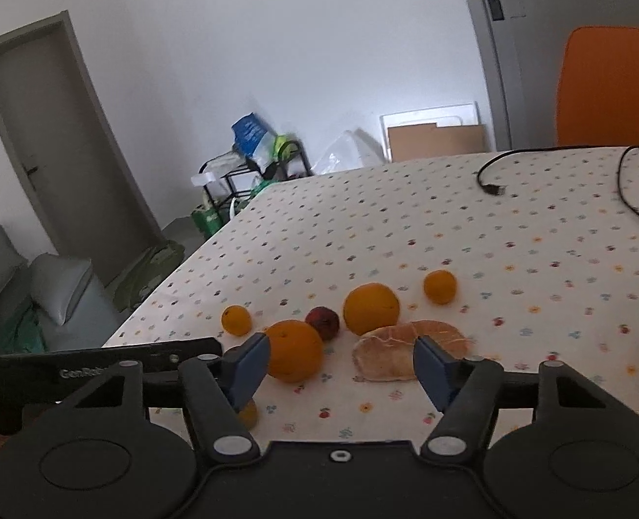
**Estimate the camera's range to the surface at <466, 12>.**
About 1.185 meters

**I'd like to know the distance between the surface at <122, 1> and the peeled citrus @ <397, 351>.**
About 2.680 meters

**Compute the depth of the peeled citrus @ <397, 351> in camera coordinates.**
About 0.212 meters

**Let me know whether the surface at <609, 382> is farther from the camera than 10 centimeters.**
Yes

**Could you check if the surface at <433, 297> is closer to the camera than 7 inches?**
No

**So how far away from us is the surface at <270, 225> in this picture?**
About 0.465 meters

